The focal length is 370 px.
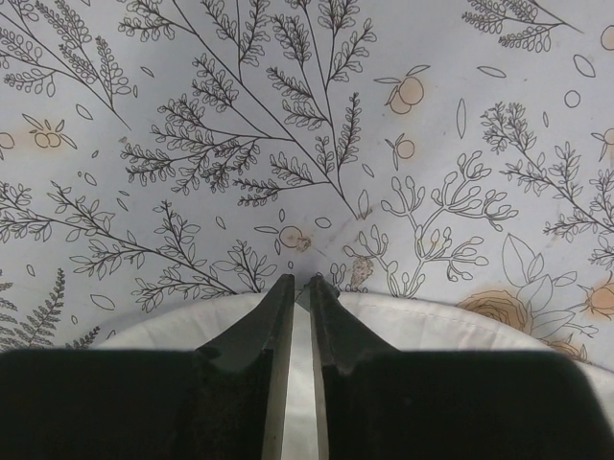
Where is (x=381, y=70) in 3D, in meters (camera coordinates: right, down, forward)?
(0.025, -0.058, 0.130)

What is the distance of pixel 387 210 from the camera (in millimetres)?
145

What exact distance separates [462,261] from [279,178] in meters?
0.082

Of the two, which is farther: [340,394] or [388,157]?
[388,157]

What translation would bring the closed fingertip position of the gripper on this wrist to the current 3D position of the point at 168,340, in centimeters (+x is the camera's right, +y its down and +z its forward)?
(-5.5, 2.5, 0.5)

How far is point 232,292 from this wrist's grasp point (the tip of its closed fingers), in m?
0.028

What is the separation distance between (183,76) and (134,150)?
0.106 feet

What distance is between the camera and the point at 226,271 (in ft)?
0.493

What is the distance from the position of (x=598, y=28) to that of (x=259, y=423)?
0.165m

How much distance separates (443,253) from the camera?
152 millimetres

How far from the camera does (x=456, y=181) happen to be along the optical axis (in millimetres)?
143

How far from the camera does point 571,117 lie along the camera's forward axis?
5.43 inches

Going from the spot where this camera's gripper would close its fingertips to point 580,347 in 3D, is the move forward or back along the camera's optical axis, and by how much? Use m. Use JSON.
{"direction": "forward", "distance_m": 0.020}

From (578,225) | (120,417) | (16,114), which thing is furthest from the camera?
(578,225)

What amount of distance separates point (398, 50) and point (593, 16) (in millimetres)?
68

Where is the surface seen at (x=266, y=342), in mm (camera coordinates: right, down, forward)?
(-9, 24, 82)

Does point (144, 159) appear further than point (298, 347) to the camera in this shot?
No

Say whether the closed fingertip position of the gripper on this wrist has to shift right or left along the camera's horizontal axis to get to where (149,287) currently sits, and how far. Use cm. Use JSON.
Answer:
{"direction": "left", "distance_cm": 6.1}

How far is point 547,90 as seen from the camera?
135mm

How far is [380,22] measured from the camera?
12.5 cm

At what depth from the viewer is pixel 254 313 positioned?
0.101 m

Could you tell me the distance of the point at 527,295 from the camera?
160 mm

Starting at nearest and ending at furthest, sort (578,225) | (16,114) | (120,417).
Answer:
(120,417) < (16,114) < (578,225)

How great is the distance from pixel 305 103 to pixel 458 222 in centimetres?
7.6

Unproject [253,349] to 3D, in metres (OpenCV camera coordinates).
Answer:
(-0.011, 0.024, 0.077)

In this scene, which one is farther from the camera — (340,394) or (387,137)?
(387,137)

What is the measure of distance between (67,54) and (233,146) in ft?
0.204
